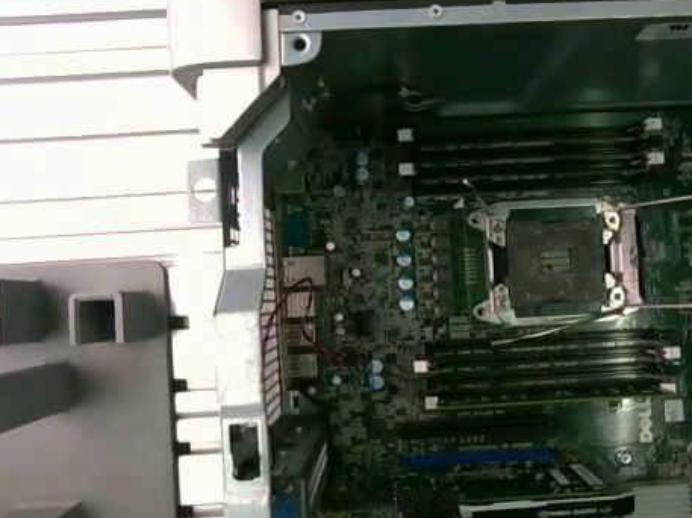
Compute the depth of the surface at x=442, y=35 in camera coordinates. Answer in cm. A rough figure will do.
About 23 centimeters from the camera.
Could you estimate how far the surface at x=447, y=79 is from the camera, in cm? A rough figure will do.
Roughly 30 centimeters from the viewpoint.
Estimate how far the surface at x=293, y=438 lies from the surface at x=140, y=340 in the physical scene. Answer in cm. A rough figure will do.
Roughly 12 centimeters.
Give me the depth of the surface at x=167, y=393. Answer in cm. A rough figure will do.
I'd estimate 38 centimeters.
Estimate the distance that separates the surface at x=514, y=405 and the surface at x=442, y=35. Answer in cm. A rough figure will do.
About 22 centimeters, straight-line.
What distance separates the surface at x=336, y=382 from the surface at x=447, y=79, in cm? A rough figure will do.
Around 18 centimeters, point to point.
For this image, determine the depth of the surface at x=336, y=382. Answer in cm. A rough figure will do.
Approximately 35 centimeters.
